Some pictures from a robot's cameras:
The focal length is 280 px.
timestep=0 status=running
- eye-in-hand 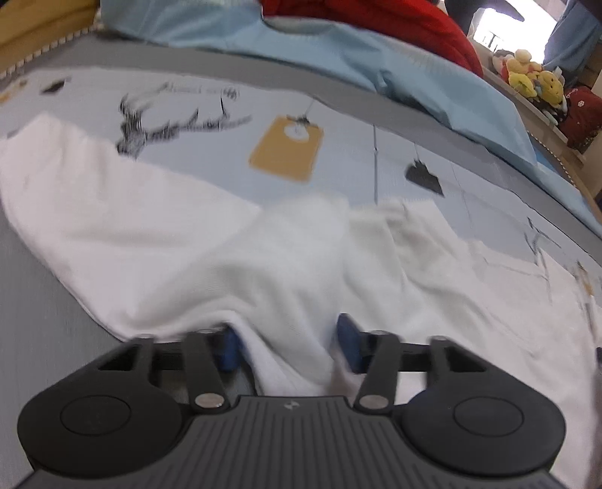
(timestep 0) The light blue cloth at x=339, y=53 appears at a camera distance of 450mm.
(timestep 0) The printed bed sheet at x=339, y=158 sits 209mm from the camera.
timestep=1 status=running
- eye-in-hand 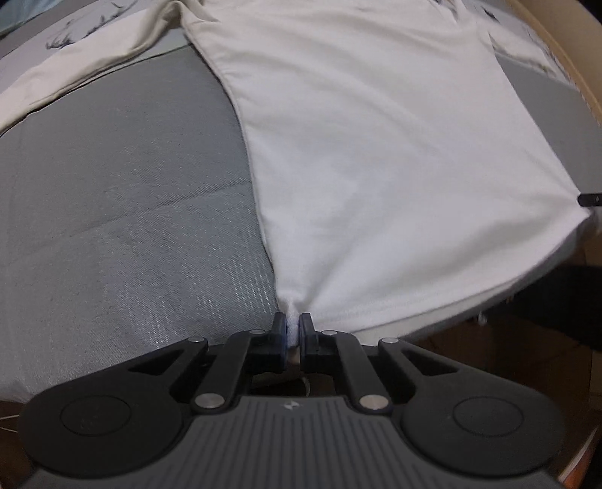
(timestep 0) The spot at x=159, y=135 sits 186mm from the camera.
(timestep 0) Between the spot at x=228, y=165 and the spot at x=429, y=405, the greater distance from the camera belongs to the spot at x=228, y=165.
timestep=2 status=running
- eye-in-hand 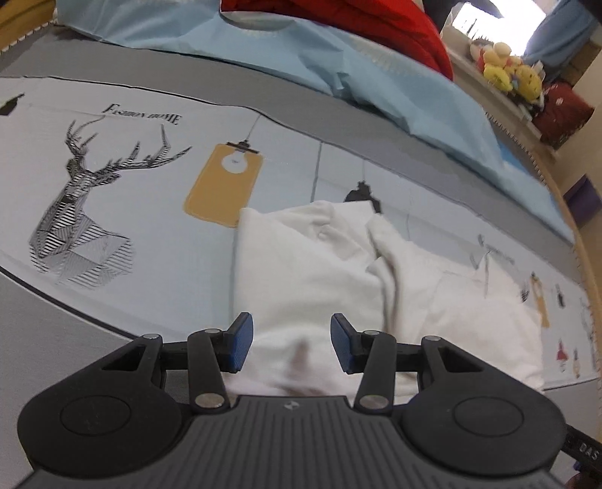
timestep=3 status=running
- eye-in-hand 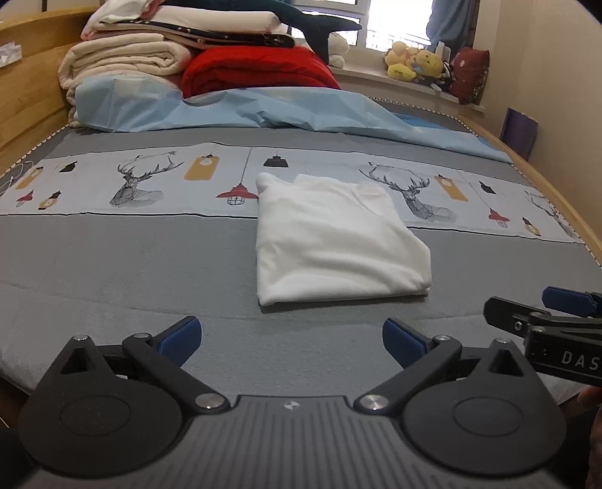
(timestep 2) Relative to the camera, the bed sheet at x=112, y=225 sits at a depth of 231mm.
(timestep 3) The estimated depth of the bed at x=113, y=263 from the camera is 376mm.
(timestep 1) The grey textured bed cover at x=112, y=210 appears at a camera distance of 178mm.
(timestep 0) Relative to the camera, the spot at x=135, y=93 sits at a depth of 222mm.
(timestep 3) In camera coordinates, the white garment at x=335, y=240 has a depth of 379mm.
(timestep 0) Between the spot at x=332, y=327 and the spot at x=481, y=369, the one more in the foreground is the spot at x=481, y=369.
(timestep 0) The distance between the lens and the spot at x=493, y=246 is 188mm.
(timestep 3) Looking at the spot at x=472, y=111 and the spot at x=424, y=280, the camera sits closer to the spot at x=424, y=280.
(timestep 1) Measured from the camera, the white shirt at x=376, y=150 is 204mm away.
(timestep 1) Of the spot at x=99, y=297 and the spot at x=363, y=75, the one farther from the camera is the spot at x=363, y=75.
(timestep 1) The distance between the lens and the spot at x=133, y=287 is 168mm.
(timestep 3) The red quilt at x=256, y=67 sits 799mm from the camera.
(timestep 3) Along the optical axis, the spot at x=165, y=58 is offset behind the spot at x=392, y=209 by 348mm.
